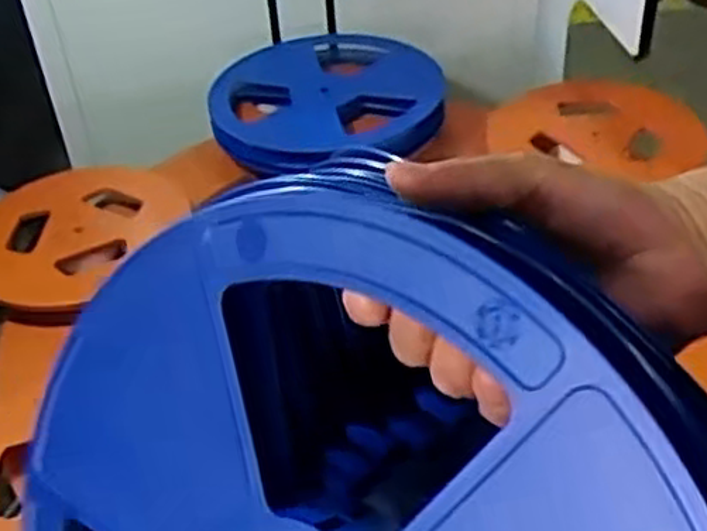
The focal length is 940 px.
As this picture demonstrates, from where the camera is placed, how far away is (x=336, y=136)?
4.084 ft

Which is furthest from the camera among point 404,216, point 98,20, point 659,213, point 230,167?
point 98,20

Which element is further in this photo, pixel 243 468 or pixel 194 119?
pixel 194 119

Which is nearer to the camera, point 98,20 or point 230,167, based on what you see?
point 230,167

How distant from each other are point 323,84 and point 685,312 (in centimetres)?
102.9

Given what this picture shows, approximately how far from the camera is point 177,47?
151.6 centimetres

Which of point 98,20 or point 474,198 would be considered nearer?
point 474,198

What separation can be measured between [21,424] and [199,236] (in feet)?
2.094

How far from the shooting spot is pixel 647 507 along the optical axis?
262mm

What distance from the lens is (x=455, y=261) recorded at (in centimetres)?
28.7

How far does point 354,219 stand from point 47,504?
212 millimetres

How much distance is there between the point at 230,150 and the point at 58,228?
25.2 centimetres

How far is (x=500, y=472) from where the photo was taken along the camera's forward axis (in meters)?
0.283

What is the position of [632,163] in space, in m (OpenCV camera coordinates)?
(0.352, -0.129, 1.202)

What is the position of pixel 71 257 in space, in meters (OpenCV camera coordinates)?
(-0.336, -0.009, 1.109)

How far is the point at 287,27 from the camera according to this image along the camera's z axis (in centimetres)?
159.3

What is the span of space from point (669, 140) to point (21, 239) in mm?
823

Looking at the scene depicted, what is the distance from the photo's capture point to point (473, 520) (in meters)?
0.289

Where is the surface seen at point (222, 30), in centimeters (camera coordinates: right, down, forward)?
(-21.5, -38.6, 153.8)

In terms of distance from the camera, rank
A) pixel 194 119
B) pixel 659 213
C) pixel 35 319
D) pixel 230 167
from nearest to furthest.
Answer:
1. pixel 659 213
2. pixel 35 319
3. pixel 230 167
4. pixel 194 119

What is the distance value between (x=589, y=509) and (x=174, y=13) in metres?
1.345

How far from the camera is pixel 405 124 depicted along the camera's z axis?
1.258 metres

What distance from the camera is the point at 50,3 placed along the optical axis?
4.577 ft
